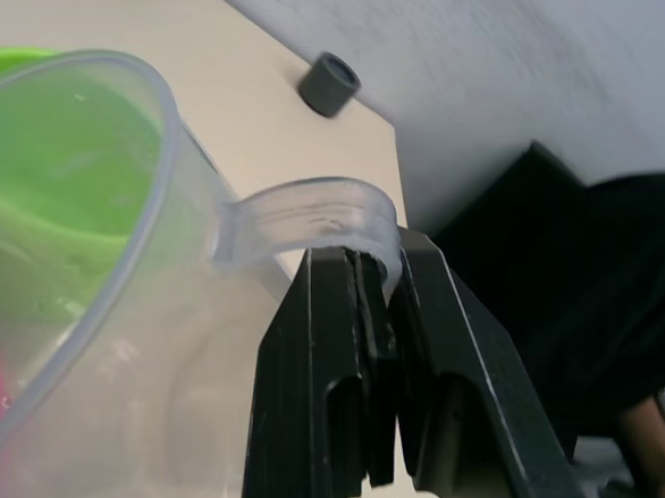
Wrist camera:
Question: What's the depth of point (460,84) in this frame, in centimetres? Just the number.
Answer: 69.4

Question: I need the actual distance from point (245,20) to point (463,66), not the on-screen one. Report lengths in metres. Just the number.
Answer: 0.327

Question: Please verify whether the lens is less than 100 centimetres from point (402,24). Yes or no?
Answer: Yes

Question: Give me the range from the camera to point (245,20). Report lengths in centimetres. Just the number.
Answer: 60.3

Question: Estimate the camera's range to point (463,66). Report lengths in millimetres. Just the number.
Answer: 671

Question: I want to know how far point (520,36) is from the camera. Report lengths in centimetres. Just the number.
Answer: 63.9

